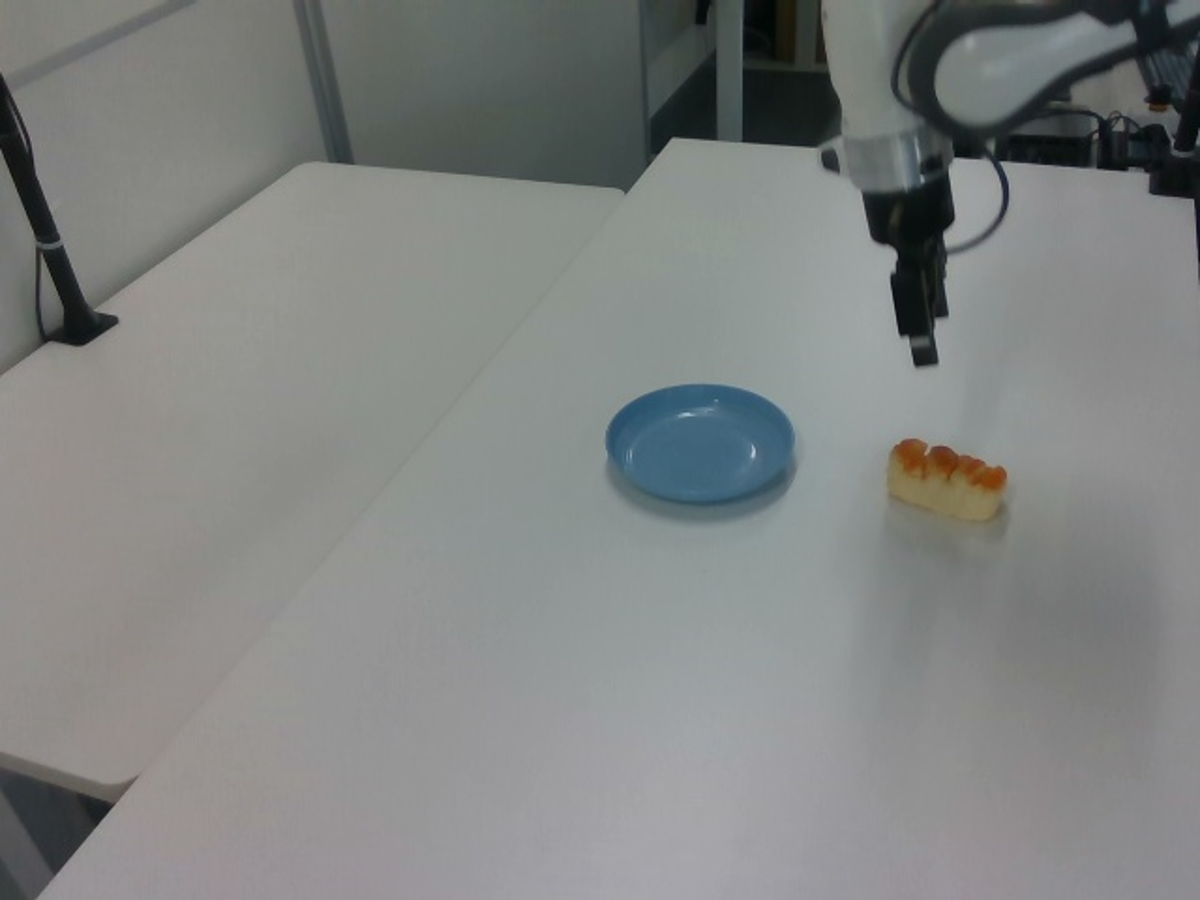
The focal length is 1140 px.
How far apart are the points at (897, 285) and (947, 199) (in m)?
0.087
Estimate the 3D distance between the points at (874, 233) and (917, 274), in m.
0.062
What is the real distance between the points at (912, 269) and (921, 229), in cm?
3.4
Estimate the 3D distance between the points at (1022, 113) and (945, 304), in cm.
29.9
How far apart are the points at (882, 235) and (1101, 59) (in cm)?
24.9
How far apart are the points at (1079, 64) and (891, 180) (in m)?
0.192
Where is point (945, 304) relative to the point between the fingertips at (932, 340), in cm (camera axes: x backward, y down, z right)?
-2.2, -3.7, 1.9
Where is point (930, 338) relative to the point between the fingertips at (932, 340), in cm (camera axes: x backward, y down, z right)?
5.5, 0.4, -1.8
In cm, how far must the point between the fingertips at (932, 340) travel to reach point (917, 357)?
5.8
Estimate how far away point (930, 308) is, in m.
1.018
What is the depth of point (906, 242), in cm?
99.9
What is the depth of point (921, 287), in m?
0.985
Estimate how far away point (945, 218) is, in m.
0.995
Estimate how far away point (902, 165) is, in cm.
95.6
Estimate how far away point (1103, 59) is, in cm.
79.7
